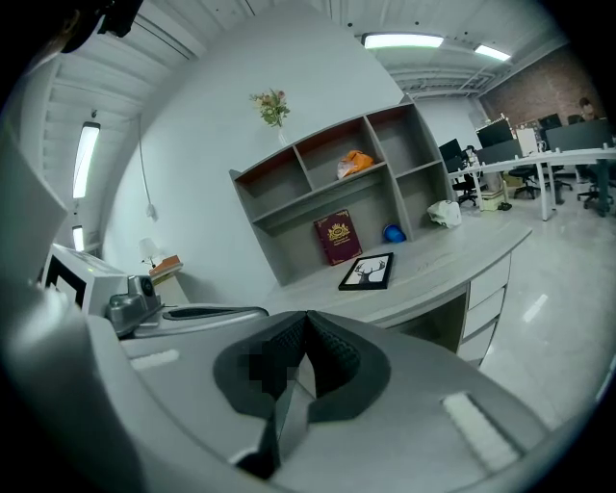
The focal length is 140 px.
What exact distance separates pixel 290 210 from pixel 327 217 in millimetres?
191

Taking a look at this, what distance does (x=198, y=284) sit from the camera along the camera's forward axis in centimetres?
94.9

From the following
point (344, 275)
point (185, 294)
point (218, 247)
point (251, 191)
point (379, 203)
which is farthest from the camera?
point (185, 294)

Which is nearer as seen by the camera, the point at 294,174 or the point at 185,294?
the point at 294,174

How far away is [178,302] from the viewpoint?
604 mm

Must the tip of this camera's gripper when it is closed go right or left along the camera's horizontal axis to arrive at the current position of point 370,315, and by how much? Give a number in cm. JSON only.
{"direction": "right", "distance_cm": 15.2}

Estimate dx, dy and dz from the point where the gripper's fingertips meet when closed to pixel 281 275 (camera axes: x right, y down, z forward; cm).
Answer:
(-12.0, 10.7, 58.6)

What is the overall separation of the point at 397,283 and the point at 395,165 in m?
0.55

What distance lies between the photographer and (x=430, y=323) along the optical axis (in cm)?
54.6

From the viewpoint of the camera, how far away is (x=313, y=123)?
0.59 metres

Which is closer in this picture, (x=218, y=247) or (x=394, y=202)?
(x=394, y=202)

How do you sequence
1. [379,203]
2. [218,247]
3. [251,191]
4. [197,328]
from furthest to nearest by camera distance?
[218,247]
[251,191]
[379,203]
[197,328]

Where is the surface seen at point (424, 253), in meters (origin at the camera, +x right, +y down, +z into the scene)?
(0.395, 0.036, 0.413)

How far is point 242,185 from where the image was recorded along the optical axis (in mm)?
639

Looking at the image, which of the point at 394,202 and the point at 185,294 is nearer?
the point at 394,202

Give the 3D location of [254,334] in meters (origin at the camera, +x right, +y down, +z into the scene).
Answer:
(-0.026, 0.045, 0.063)

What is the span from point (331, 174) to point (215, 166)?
2.226 feet

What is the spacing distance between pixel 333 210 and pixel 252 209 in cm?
38.6

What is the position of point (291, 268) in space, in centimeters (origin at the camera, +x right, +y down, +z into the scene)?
(-9.0, 13.8, 78.4)

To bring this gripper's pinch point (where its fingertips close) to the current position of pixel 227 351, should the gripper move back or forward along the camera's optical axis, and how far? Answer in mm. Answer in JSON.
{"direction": "back", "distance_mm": 62}

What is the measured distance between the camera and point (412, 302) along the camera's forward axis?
0.27 metres

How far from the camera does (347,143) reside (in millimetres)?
595

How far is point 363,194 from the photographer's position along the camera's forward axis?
64.1 centimetres

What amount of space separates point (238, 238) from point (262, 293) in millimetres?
368

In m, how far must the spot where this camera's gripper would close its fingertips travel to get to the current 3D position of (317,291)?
0.43

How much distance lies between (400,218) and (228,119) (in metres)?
1.07

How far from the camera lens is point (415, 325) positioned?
57.8 centimetres
